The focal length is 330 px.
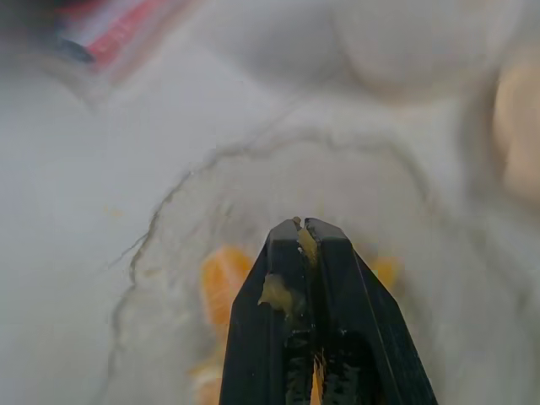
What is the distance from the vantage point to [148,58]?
1.145 ft

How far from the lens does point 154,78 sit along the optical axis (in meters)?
0.33

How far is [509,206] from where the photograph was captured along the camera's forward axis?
0.19 meters

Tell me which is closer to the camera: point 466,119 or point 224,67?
point 466,119

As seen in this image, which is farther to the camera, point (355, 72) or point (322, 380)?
point (355, 72)

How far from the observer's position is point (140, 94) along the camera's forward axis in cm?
32.4

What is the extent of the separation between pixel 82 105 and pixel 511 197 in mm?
377

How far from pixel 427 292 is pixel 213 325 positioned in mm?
120

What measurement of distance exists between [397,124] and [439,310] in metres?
0.13

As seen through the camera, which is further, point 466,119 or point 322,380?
point 466,119

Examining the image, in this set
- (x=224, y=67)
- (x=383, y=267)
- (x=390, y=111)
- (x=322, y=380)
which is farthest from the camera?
(x=224, y=67)

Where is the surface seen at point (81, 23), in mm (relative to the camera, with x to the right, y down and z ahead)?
(-187, -181, 327)

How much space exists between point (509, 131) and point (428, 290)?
0.11m

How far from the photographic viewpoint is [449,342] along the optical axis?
169 mm

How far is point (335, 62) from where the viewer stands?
0.29 m

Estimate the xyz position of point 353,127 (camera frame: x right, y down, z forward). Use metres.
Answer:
(0.063, -0.057, 0.247)

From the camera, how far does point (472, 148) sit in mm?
213

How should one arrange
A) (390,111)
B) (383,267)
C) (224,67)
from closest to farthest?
(383,267), (390,111), (224,67)

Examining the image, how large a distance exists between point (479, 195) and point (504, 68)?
0.09 m

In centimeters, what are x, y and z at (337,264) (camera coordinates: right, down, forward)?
(1.5, 1.3, 7.0)

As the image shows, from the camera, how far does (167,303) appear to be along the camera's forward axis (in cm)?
20.7

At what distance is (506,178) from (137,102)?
12.12 inches

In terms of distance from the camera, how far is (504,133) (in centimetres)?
19.5
